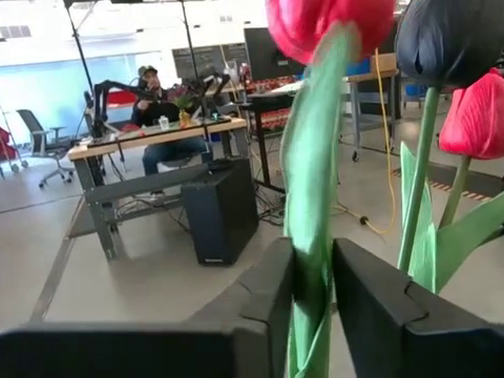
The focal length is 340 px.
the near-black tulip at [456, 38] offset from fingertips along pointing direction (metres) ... 0.034
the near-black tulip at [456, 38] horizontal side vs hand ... right
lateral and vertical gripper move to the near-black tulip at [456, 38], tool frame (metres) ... right by 0.051, then up by 0.066
